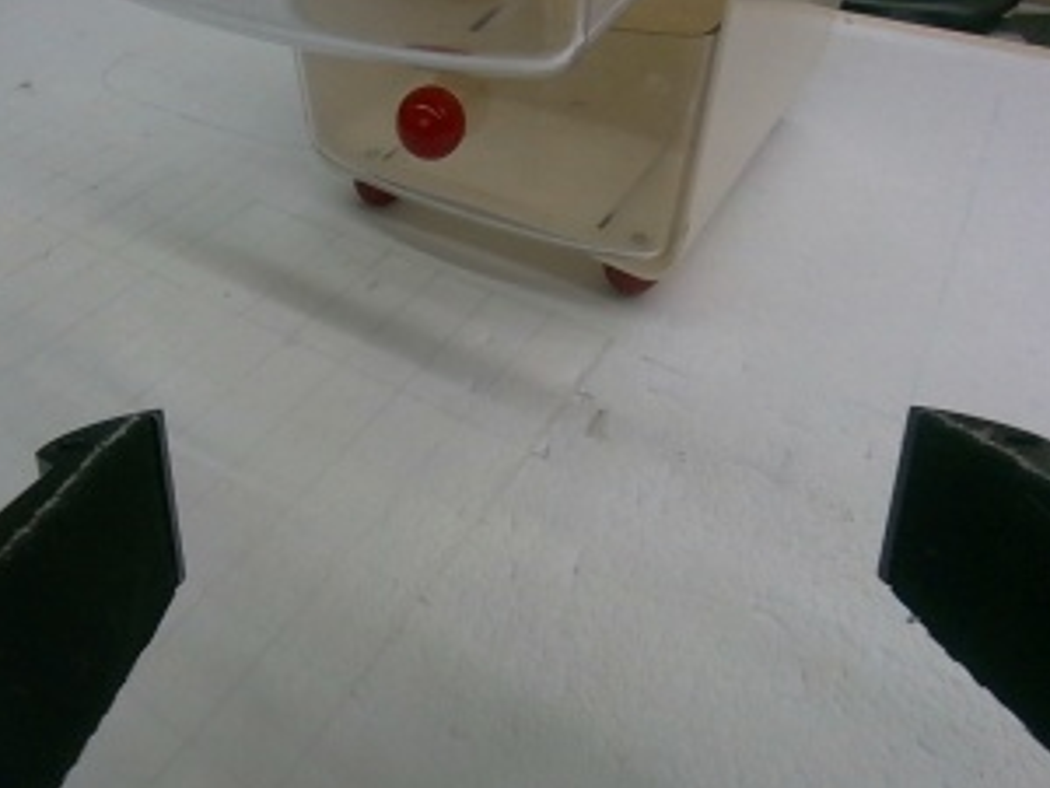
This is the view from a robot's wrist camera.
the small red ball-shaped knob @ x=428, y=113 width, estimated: 1.6 cm
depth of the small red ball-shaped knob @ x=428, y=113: 18.3 cm
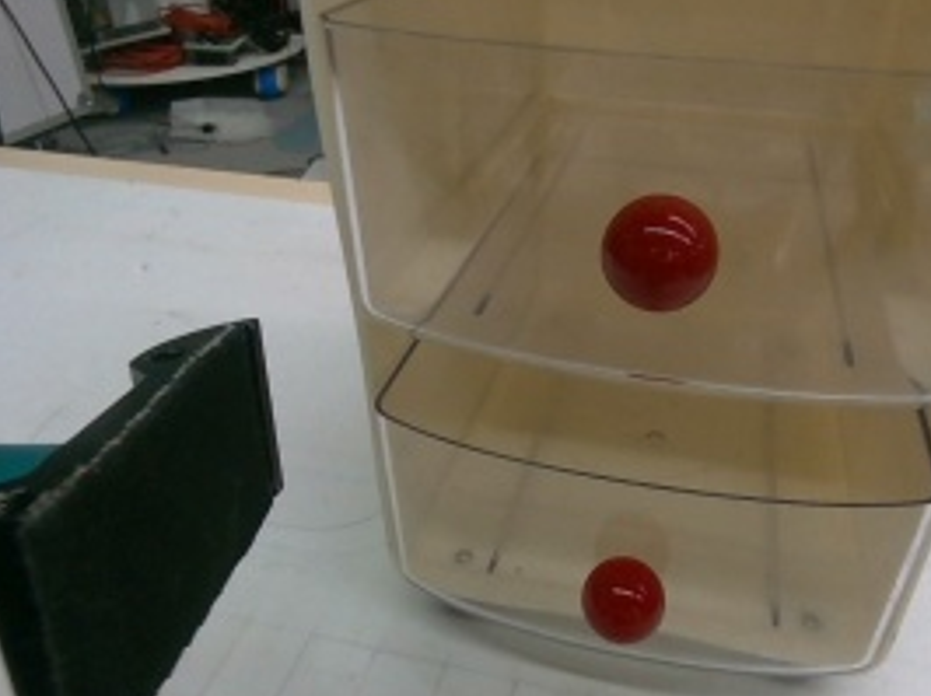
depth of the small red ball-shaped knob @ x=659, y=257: 10.8 cm
